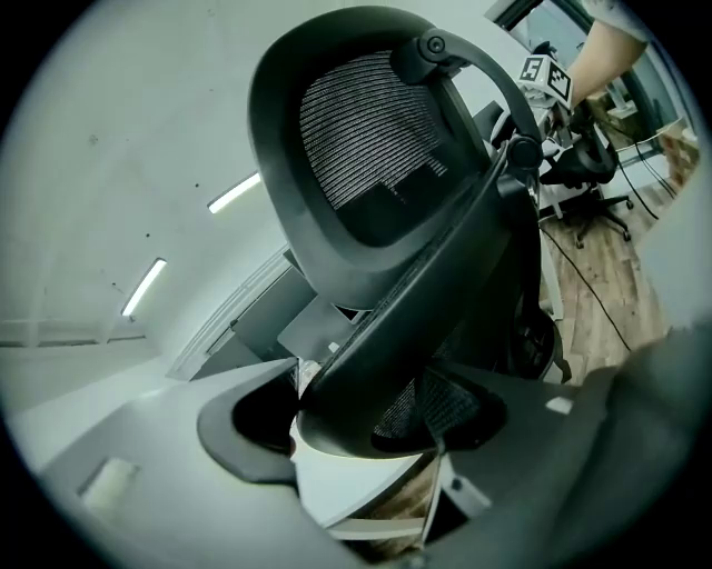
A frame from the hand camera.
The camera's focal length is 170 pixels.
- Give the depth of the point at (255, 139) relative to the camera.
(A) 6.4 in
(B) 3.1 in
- B
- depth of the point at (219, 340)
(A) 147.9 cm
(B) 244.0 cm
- B
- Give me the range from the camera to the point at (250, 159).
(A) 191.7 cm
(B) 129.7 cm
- A
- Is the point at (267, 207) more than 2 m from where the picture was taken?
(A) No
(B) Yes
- B
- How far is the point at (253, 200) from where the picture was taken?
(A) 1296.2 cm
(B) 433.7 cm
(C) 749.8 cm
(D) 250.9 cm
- D
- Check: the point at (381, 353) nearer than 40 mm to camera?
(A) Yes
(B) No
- B
